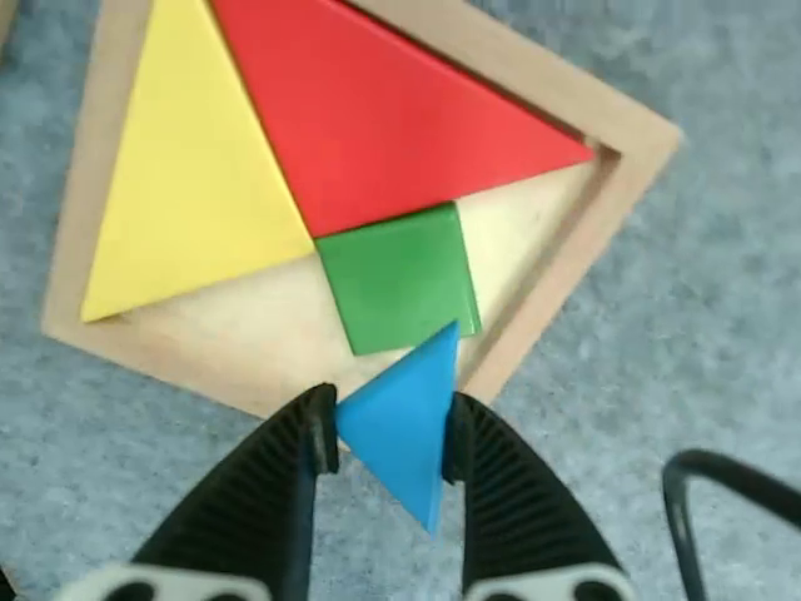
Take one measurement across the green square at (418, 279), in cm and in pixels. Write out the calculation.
Real size: about 3.5 cm
Opposite edges: (336, 302), (469, 266)
Size in pixels = sqrt((469 - 336)^2 + (302 - 266)^2) = 138 px
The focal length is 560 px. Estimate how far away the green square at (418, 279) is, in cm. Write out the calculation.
Distance = focal length * real size / size in pixels = 560 * 3.5 / 138 = 14.2 cm
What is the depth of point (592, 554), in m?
0.081
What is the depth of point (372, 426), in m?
0.113
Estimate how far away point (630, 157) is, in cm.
12.4
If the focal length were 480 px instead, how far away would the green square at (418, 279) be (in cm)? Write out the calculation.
Distance = focal length * real size / size in pixels = 480 * 3.5 / 138 = 12.2 cm
